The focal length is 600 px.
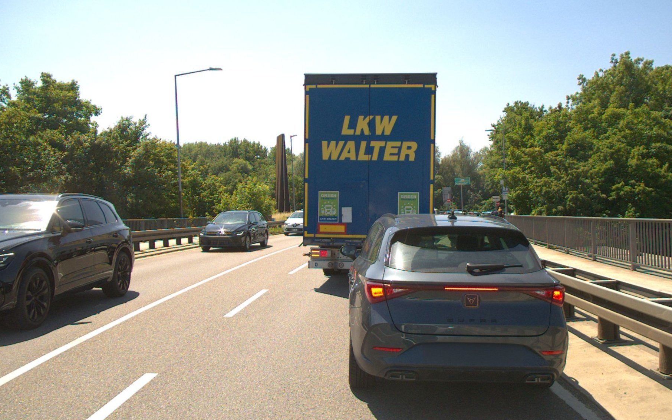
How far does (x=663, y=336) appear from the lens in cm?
464

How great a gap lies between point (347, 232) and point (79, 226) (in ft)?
16.4

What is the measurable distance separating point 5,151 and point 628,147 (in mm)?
41650

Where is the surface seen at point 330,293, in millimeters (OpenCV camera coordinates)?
(-111, 1488, 11277)

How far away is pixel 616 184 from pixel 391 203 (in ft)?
116

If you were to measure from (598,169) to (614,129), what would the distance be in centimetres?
678

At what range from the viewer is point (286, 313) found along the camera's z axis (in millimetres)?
8783

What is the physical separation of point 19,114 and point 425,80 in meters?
23.9

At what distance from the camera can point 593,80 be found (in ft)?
206

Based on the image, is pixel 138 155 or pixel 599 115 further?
pixel 599 115

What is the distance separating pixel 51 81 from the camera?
113 feet

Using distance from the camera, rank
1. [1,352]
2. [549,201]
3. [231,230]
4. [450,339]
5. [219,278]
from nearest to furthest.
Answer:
[450,339], [1,352], [219,278], [231,230], [549,201]

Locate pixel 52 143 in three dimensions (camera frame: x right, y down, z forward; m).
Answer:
(-13.70, -3.07, 29.03)

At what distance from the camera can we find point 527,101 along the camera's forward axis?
69816mm

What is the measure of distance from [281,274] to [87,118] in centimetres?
2618

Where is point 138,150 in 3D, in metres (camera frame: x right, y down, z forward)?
(-10.37, -2.97, 31.55)

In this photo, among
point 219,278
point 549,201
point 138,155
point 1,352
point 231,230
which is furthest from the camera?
point 549,201

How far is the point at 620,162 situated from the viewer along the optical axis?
43.5m

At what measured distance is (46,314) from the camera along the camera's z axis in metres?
7.86

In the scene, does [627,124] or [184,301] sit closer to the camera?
[184,301]

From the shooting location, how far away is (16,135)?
31.0m

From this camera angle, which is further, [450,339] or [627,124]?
[627,124]

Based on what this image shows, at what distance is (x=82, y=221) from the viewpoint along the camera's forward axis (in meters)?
10.4
